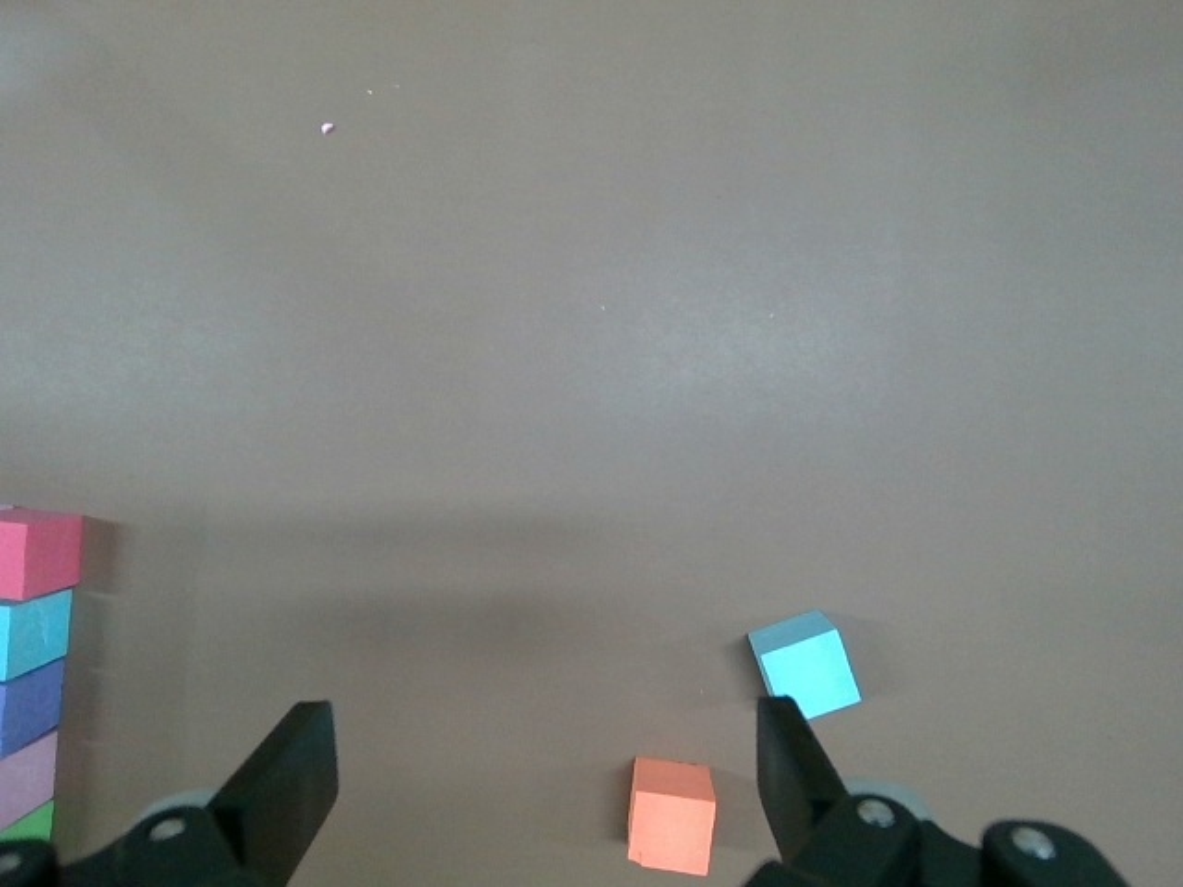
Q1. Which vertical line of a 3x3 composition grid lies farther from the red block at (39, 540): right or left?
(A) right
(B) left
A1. A

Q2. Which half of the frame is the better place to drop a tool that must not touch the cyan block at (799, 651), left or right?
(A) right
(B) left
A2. B

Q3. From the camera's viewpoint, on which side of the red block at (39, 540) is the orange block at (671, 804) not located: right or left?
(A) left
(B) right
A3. A

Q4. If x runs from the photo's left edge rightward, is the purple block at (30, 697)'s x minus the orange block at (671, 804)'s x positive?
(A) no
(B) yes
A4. A

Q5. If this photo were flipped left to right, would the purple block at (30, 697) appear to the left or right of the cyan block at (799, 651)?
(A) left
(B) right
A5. B

